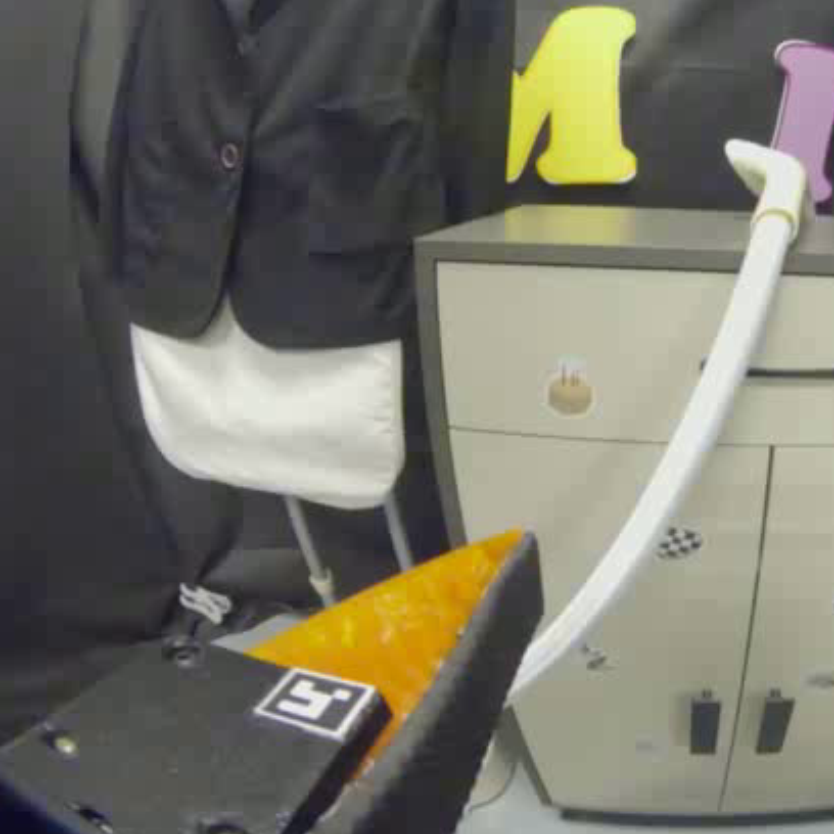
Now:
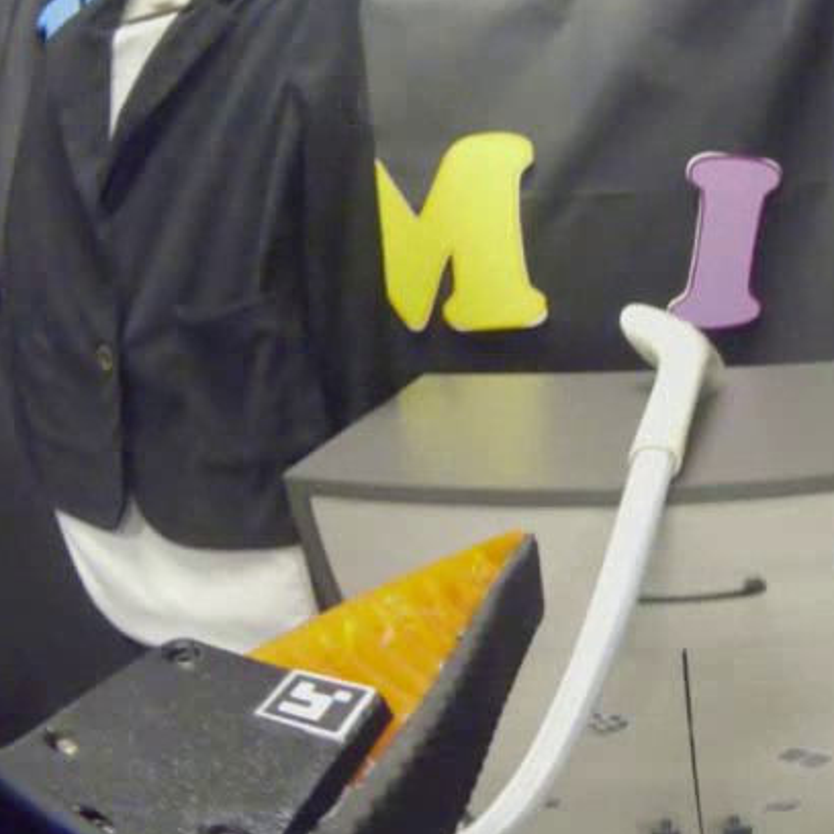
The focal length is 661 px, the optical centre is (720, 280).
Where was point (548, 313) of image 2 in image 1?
[637, 172]
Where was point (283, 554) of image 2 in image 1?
[379, 350]
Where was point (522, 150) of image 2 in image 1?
[625, 23]
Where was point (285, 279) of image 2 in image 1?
[426, 88]
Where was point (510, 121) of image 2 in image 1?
out of view
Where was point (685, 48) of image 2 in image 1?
out of view
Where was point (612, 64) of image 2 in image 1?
out of view
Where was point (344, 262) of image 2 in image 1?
[474, 88]
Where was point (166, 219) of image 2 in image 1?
[312, 34]
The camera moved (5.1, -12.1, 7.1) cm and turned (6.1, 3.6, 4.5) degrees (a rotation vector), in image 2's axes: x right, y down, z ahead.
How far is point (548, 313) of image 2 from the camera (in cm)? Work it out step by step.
In image 1: (637, 172)
Lens distortion: too large to triangulate
Estimated depth ≈ 100.0 cm
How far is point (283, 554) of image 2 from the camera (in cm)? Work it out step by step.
In image 1: (379, 350)
Lens distortion: too large to triangulate
Estimated depth ≈ 42.4 cm
